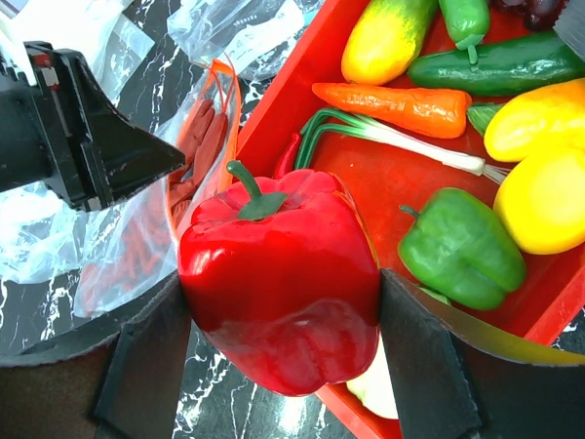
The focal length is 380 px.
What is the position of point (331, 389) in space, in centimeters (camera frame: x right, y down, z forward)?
(2.9, 12.7, 28.2)

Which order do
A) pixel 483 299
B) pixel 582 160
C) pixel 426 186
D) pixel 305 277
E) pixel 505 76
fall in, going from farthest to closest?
pixel 426 186 > pixel 505 76 > pixel 483 299 > pixel 582 160 > pixel 305 277

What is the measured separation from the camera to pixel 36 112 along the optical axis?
0.212 m

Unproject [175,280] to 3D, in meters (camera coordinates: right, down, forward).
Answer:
(-0.039, 0.020, 0.127)

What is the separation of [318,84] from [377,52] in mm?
61

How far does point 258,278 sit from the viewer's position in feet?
0.389

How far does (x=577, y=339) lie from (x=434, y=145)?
188mm

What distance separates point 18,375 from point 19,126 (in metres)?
0.219

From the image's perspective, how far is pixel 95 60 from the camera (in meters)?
0.579

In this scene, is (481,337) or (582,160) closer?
(481,337)

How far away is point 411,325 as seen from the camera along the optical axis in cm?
10.5

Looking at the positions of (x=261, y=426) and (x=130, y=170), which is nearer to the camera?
(x=130, y=170)

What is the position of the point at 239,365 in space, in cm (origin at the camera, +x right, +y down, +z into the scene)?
(-2.0, 5.5, 14.2)

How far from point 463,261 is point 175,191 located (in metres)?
0.276

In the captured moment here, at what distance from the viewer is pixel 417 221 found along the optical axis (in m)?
0.284

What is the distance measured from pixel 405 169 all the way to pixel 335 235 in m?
0.260

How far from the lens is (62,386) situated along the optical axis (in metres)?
0.061

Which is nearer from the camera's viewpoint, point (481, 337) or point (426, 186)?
point (481, 337)

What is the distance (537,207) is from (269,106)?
23.0cm

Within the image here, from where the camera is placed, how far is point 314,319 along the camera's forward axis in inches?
5.04

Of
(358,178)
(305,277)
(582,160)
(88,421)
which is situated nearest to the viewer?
(88,421)

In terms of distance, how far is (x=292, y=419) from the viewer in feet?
1.217

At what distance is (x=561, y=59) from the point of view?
0.284m
